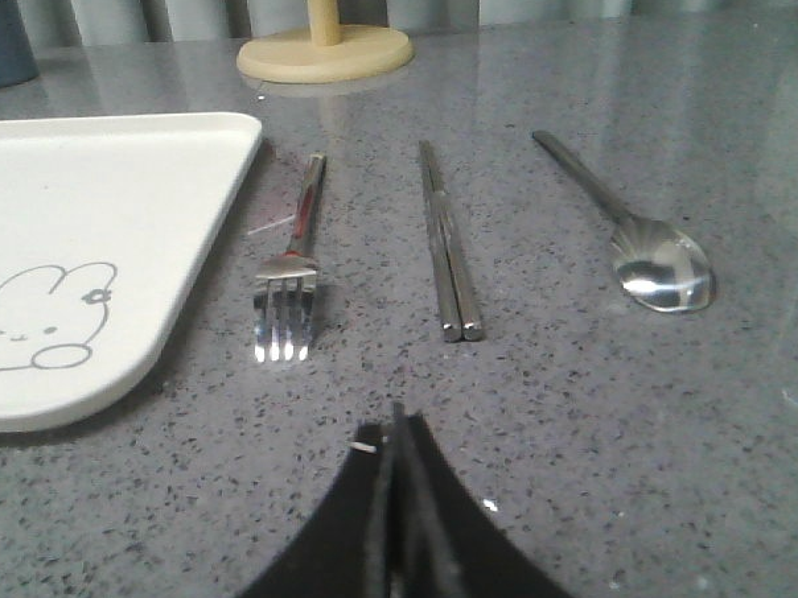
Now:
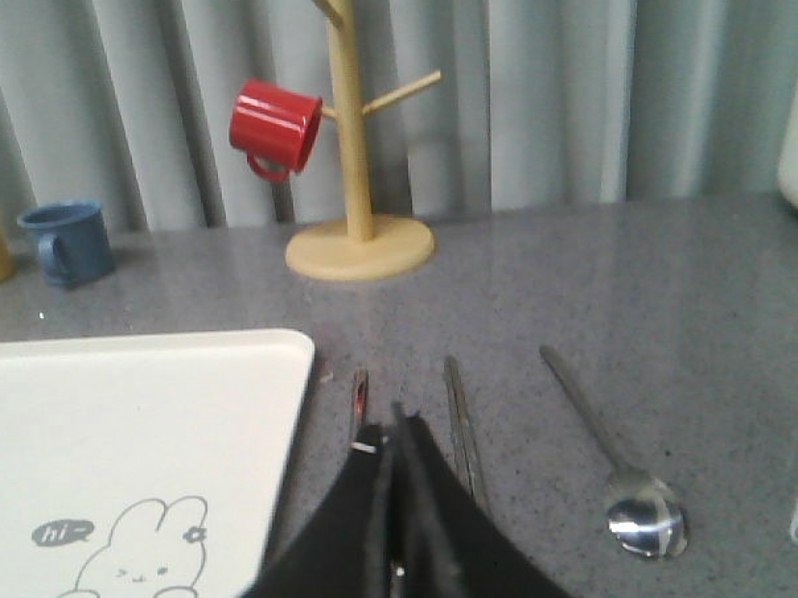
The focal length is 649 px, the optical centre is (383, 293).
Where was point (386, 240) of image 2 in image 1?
[355, 43]
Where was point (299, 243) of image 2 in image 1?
[253, 46]
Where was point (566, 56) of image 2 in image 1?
out of view
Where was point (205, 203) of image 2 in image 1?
[147, 15]
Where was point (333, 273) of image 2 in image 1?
[292, 73]
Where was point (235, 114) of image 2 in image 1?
out of view
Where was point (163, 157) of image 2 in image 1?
out of view
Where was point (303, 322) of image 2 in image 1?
[252, 116]
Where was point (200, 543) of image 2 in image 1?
[102, 304]
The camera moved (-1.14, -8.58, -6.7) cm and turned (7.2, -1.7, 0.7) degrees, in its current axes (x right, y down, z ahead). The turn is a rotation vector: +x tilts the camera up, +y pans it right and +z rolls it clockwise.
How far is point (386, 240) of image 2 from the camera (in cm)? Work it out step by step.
Same point in image 1: (355, 43)
Lens distortion: small
With the camera's turn undone = (355, 43) rotated by (-7.2, 1.7, -0.7) degrees = (373, 133)
Disparity in y = 133 - 240 = -107 px
Pixels from centre = 133 - 293 = -160 px
Depth = (focal length * move down - pixels from centre * move ahead) / disparity = (649 * (-8.58) - (-160) * (-6.7)) / (-107) = (-5568.42 - 1072) / (-107) = -6640.42 / (-107) = 62.1 cm
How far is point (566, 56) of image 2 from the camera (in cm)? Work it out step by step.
Same point in image 1: out of view, so can't triangulate
Depth by eye ~ 67.3 cm
